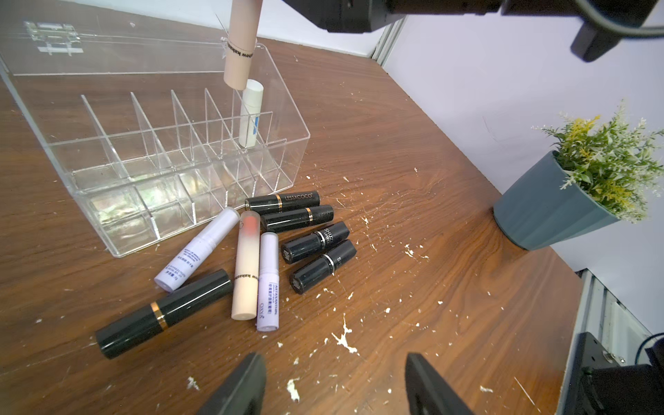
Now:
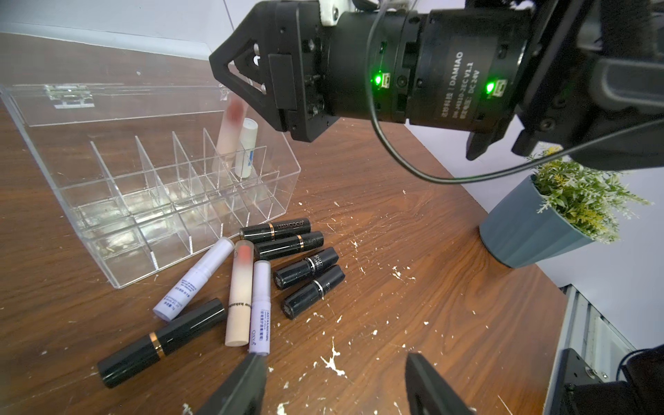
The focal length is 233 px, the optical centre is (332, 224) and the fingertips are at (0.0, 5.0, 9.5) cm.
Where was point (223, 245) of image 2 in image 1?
[228, 215]
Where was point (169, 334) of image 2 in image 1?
[172, 305]
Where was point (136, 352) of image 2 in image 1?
[137, 322]
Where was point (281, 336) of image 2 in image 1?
[290, 311]
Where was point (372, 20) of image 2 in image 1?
out of view
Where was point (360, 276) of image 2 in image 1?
[372, 253]
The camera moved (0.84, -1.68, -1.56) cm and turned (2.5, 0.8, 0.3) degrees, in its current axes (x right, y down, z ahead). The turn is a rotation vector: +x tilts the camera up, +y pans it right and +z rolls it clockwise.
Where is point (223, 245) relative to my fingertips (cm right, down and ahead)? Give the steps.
Same point in image 1: (228, 215)
Lens distortion: small, but non-square pixels can throw off triangulation
Depth ≈ 23.3 cm
Right of the camera ≈ -10.9 cm
Down from the camera ≈ 1.8 cm
Offset = (right, down, depth) - fingertips = (-10.9, 1.8, 23.3) - (0.0, 5.0, 9.5) = (-10.9, -3.2, 13.8) cm
Would the fingertips close on that exact spot? no
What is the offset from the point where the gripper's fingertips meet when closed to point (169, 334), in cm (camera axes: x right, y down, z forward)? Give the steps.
Same point in image 1: (172, 305)
Lens distortion: small, but non-square pixels can throw off triangulation
Depth ≈ 17.3 cm
Right of the camera ≈ -12.1 cm
Down from the camera ≈ 7.6 cm
Offset = (right, down, depth) - fingertips = (-12.1, 7.6, 17.3) - (0.0, 5.0, 9.5) = (-12.1, 2.6, 7.8) cm
Would the fingertips close on that exact spot? no
